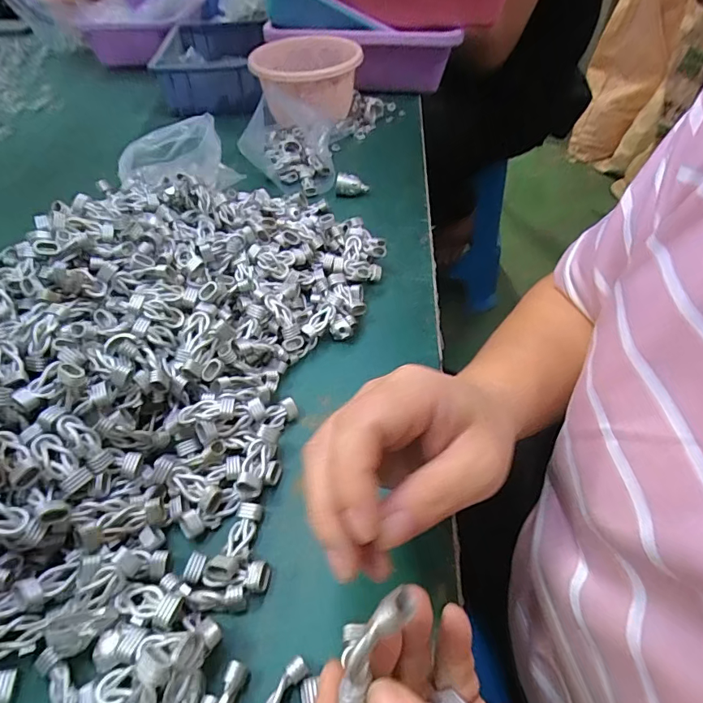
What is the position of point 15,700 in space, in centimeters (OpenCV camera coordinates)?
(-16.1, 16.6, 22.0)

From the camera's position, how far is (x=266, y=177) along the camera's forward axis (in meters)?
0.565

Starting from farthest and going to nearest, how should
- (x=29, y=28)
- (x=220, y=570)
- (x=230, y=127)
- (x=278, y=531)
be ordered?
(x=29, y=28), (x=230, y=127), (x=278, y=531), (x=220, y=570)

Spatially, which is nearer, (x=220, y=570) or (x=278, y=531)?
(x=220, y=570)

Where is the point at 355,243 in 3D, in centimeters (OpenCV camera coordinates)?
(0.4, -9.9, 42.0)

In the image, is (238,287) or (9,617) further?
(238,287)

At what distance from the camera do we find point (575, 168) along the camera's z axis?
1793 mm

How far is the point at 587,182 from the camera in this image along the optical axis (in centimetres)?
178.4

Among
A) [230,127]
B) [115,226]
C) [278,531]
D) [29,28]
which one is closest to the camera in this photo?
[278,531]

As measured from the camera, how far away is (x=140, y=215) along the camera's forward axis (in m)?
0.398

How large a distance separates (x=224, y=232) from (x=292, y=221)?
0.066 meters

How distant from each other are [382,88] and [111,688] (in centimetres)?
69.8

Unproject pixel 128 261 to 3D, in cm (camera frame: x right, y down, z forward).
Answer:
(-16.6, -6.7, 34.4)

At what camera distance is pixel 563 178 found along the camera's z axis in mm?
1793

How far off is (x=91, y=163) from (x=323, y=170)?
0.346 metres

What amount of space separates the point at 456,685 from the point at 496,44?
94.8cm

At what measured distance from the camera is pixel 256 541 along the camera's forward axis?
26.7 centimetres

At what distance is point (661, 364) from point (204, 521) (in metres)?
0.253

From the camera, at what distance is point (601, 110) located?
167.5 centimetres

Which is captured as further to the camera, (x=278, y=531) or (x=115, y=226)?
(x=115, y=226)

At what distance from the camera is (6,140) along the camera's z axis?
673mm

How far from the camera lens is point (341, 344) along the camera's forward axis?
0.375 m

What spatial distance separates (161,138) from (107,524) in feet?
1.354
